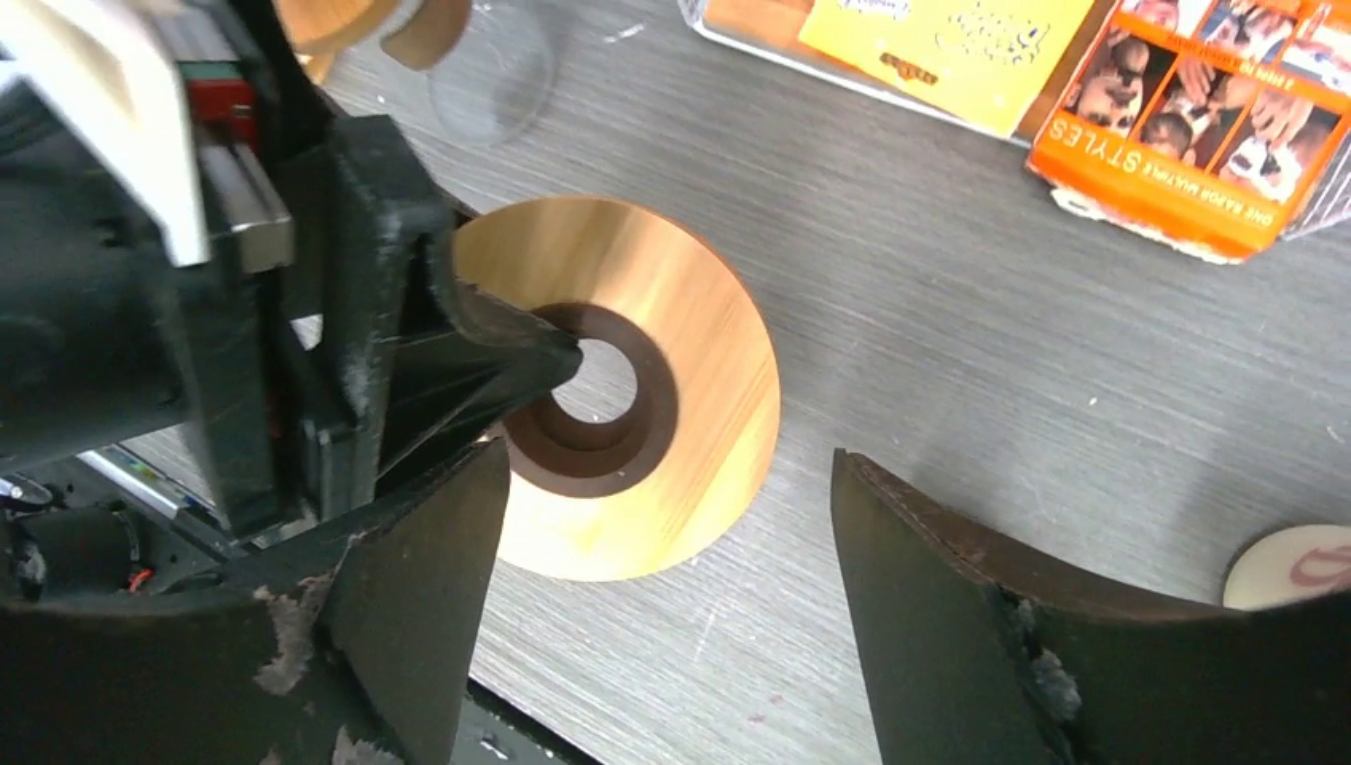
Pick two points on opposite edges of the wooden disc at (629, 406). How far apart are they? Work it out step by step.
Real span ~ 11.5 cm
Edges: (597, 198), (655, 572)
Span in the image = sqrt((655 - 597)**2 + (572 - 198)**2) = 378 px
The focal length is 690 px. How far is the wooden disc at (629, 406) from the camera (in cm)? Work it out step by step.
Depth = focal length * real span / span in the image = 690 * 11.5 / 378 = 21.0 cm
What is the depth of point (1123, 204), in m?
0.29
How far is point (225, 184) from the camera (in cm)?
9.3
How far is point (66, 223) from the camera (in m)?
0.10
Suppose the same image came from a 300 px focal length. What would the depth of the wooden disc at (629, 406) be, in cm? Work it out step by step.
Depth = focal length * real span / span in the image = 300 * 11.5 / 378 = 9.1 cm
